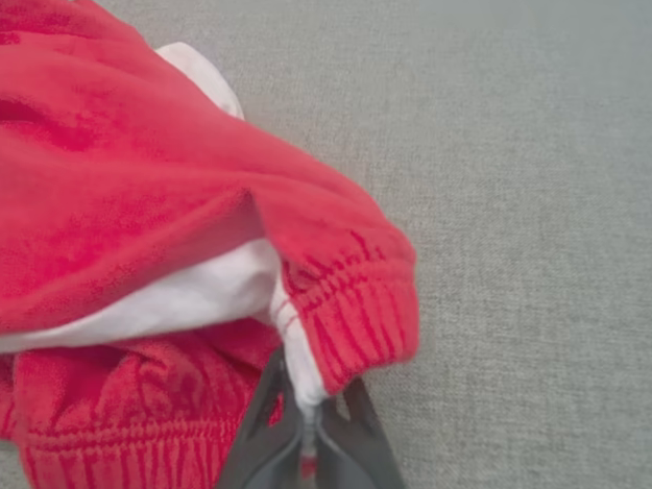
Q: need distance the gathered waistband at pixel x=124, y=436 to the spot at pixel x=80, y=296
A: 29 millimetres
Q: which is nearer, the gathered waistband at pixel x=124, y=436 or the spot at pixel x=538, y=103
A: The gathered waistband at pixel x=124, y=436
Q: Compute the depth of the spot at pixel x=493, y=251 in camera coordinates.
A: 160 millimetres
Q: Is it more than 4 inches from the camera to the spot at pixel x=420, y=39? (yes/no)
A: Yes
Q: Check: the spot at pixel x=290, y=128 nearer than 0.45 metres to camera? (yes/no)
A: Yes
